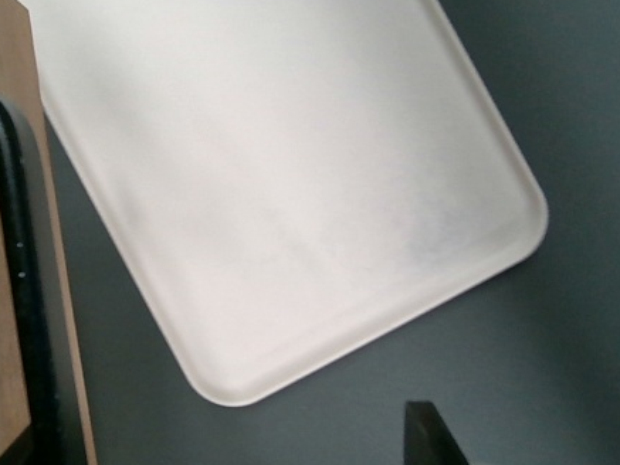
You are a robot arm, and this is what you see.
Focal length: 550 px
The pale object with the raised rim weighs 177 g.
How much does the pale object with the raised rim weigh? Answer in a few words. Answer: It weighs 177 g.
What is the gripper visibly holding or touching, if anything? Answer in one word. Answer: Nothing
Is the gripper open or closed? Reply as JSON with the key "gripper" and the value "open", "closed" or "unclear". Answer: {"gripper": "unclear"}
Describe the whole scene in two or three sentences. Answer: A pale, tray-like object with rounded corners and a raised rim lies at an angle on a dark grey surface. Along the left edge there is something wood-coloured with a black, rounded bar in front of it. A dark tip, probably part of the gripper, pokes in at the bottom.
Let me know the depth of the spot at (x=212, y=311). Answer: 37.7 centimeters
Which is the closer of the two, the point near (x=16, y=237) or the spot at (x=554, y=29)? Answer: the point near (x=16, y=237)
